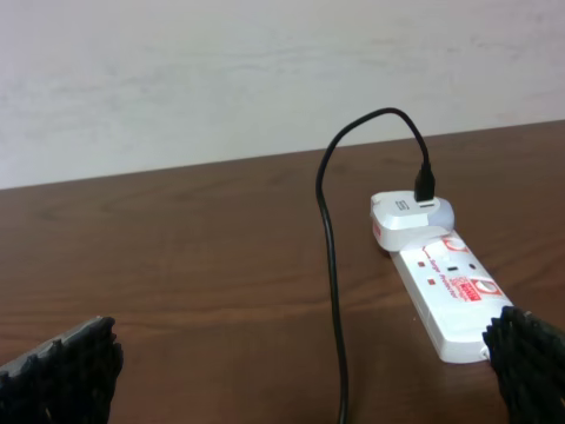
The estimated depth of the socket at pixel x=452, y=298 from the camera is 11.0 inches.
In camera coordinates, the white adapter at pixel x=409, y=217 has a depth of 12.7 inches.
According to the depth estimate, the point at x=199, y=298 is 13.9 inches from the camera.
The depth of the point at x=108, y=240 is 18.1 inches.
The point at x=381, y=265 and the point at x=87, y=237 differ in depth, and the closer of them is the point at x=381, y=265.
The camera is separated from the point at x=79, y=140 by 23.7 inches.
